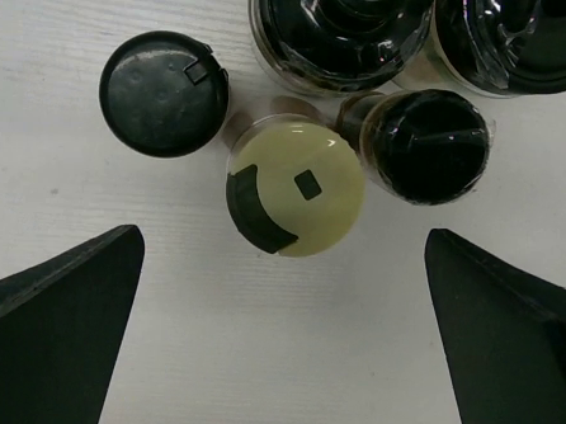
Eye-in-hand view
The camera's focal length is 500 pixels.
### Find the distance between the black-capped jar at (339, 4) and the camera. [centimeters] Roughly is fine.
13

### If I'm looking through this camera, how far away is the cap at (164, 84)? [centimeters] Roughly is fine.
16

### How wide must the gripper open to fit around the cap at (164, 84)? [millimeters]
41

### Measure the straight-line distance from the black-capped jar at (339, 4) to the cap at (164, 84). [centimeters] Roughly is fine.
6

